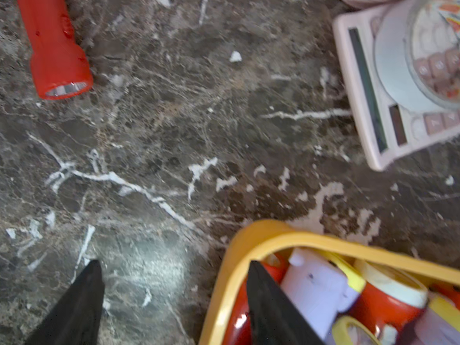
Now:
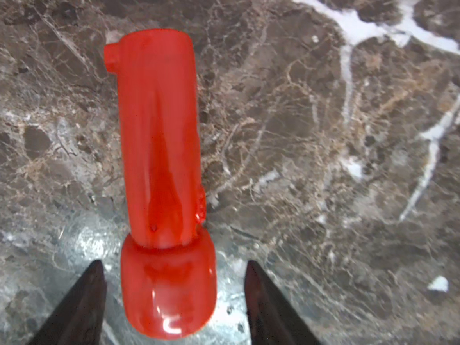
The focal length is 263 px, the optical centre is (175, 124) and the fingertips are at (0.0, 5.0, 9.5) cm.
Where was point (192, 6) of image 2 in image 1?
out of view
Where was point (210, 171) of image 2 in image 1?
[84, 25]
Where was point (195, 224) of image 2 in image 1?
[64, 33]
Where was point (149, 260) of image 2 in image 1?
[41, 54]
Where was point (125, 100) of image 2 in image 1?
out of view
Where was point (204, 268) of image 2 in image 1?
[75, 55]
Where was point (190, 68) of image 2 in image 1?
out of view
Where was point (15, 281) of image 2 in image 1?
out of view
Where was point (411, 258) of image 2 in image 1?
[214, 45]
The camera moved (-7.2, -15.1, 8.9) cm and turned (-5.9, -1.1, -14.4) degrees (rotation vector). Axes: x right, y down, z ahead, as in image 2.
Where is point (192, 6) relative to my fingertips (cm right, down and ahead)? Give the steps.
In image 1: out of view, so can't triangulate
Depth ≈ 13.5 cm
Right of the camera ≈ 0.9 cm
Down from the camera ≈ -5.7 cm
From the fingertips = (right, down, depth) - fingertips = (0.9, -5.7, 13.5) - (0.0, 5.0, 9.5) = (0.9, -10.7, 4.0) cm
Is that point where the fingertips would close? no
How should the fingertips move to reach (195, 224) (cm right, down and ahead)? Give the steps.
In image 1: (64, 33)
Lens distortion: small
With the camera's turn undone = (64, 33) rotated by (5.9, 1.1, 14.4) degrees = (95, -23)
Disparity in y = -23 - 224 = -247 px
Pixels from centre = -23 - 124 = -147 px
Depth = (focal length × move down - pixels from centre × move ahead) / disparity = (263 × (-15.1) - (-147) × 8.9) / (-247) = (-3971.3 - (-1308.3)) / (-247) = -2663 / (-247) = 10.8 cm
Right of the camera ≈ 0.8 cm
Down from the camera ≈ 3.9 cm
From the fingertips = (right, down, depth) - fingertips = (0.8, 3.9, 10.8) - (0.0, 5.0, 9.5) = (0.8, -1.1, 1.3) cm
Is that point where the fingertips would close? no
